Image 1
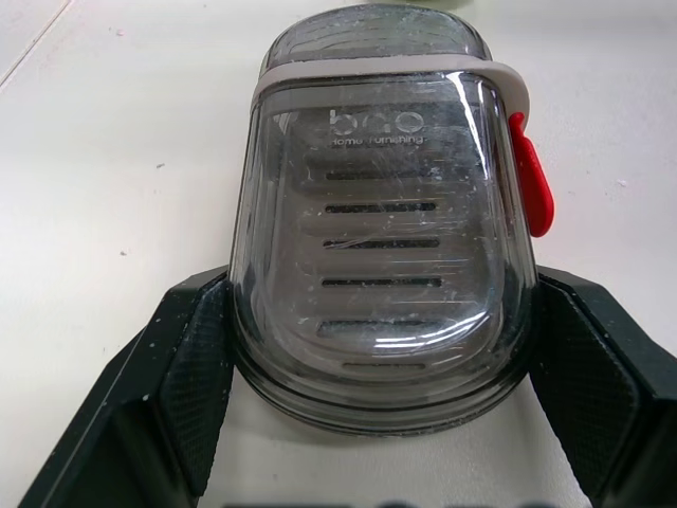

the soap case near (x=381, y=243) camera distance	0.08 metres
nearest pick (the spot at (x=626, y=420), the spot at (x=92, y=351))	the spot at (x=626, y=420)
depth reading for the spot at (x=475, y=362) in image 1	0.07 metres
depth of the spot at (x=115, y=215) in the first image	0.12 metres
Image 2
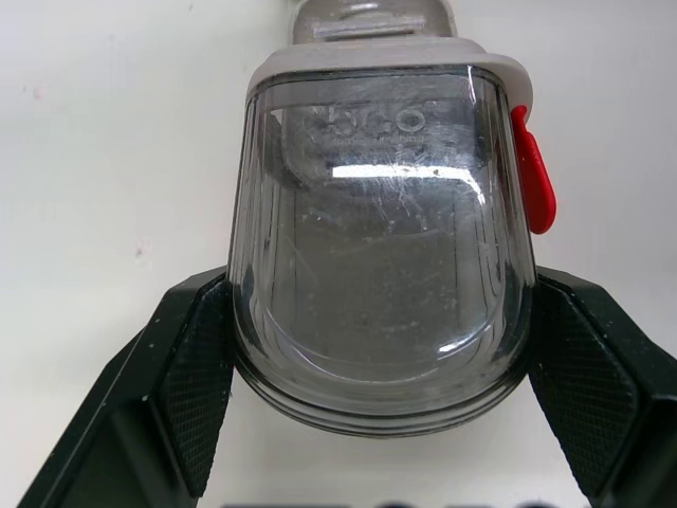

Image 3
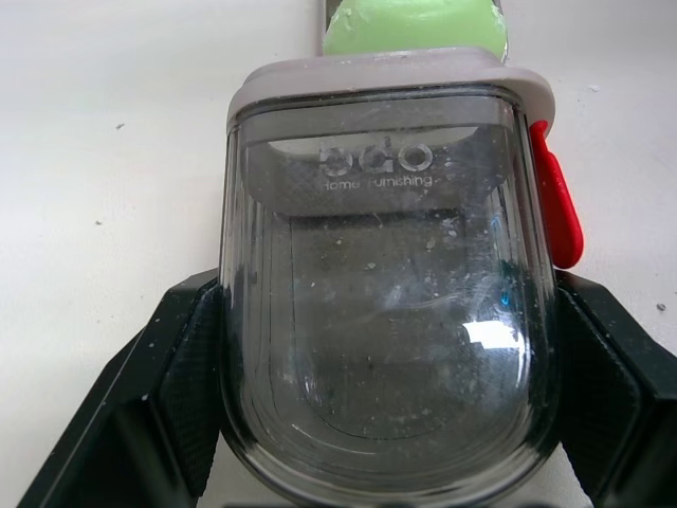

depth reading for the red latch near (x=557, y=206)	0.09 metres
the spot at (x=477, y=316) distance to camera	0.07 metres
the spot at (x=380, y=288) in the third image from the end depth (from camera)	0.08 metres
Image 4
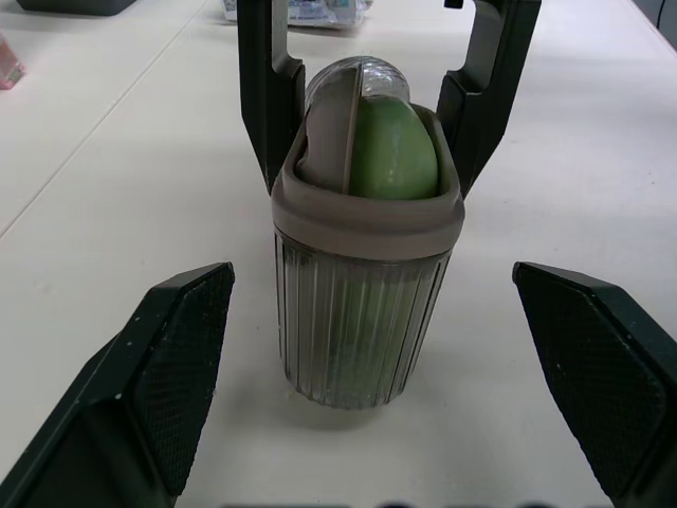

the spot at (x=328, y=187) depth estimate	0.09 metres
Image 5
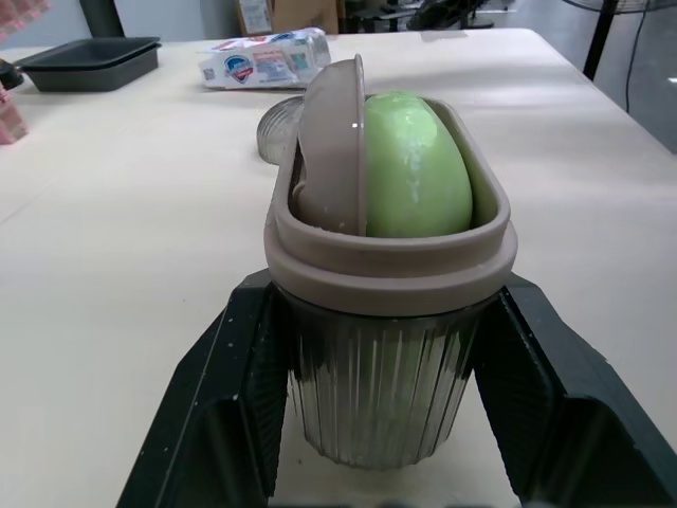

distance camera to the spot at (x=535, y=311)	0.07 metres
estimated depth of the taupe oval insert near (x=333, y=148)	0.07 metres
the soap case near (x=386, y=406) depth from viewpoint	0.08 metres
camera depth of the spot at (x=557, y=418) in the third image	0.07 metres
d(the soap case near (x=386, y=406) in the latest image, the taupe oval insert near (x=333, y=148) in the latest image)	0.05 metres
